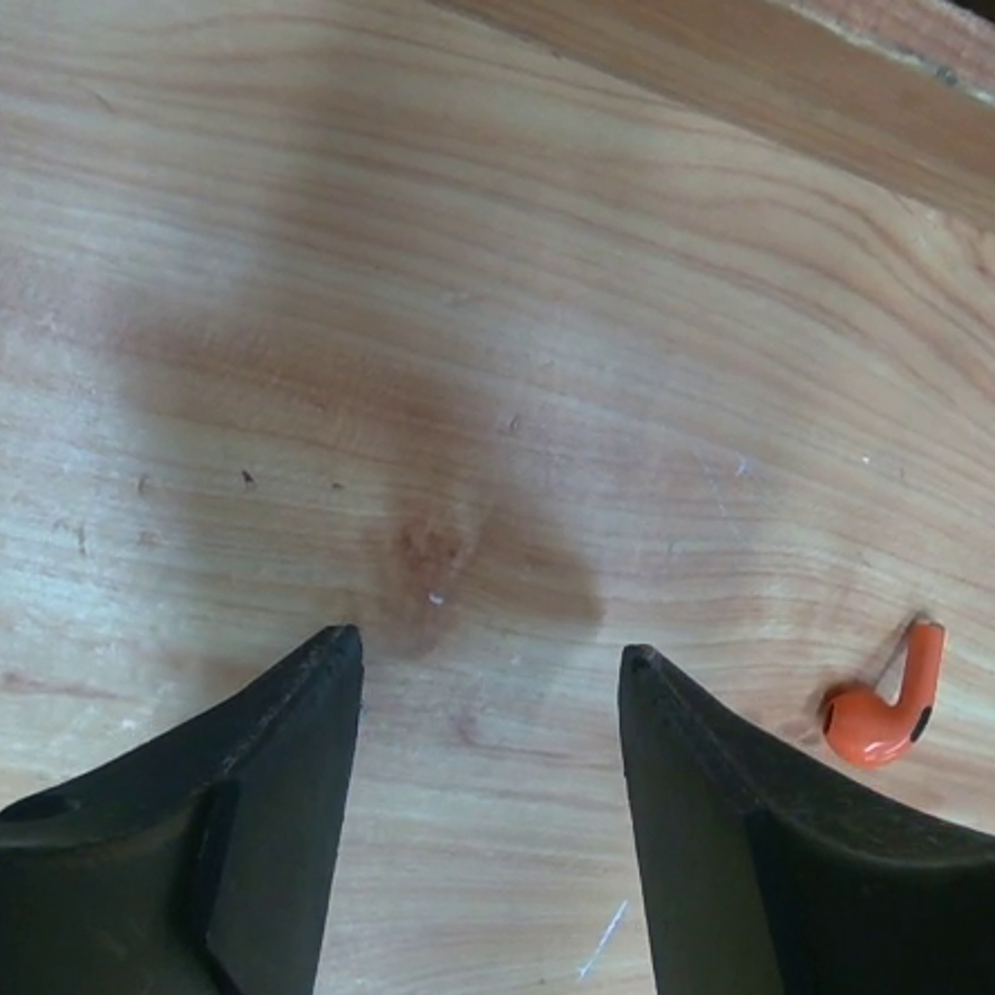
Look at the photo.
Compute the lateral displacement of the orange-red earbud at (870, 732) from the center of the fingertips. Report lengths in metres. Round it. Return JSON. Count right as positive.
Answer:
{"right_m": 0.08}
